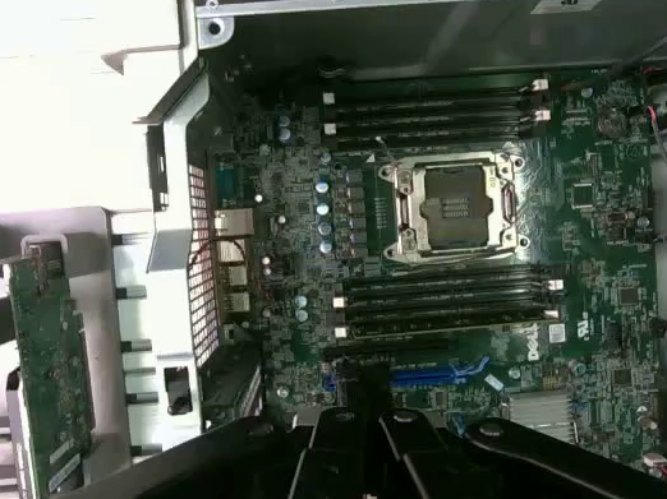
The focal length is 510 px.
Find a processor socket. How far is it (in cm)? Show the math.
Location: (456, 206)
Edges: (397, 212), (515, 203)
Span in the image = √((515 − 397)² + (212 − 203)²) = 118 px
Actual span ≈ 8.3 cm
Distance from the camera = focal length × actual span / span in the image = 510 × 8.3 / 118 = 35.9 cm
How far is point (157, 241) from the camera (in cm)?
21.3
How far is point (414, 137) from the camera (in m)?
0.349
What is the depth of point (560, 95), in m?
0.348
